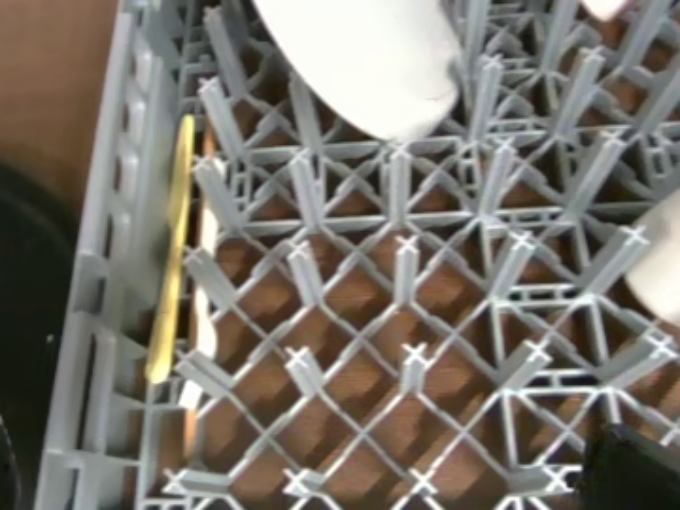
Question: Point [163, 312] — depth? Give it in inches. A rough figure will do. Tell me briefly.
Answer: Relative to the camera, point [163, 312] sits at a depth of 14 in.

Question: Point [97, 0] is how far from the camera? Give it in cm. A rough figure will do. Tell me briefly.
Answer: In camera coordinates, point [97, 0] has a depth of 51 cm.

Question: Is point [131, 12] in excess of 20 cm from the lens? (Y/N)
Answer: Y

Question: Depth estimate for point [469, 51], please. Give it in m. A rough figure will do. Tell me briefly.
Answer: The distance from the camera to point [469, 51] is 0.41 m.

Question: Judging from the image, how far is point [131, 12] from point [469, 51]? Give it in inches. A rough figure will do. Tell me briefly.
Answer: distance from point [131, 12] to point [469, 51] is roughly 9 in

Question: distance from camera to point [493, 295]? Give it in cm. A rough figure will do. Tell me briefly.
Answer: Along the camera's viewing axis, point [493, 295] is 36 cm out.

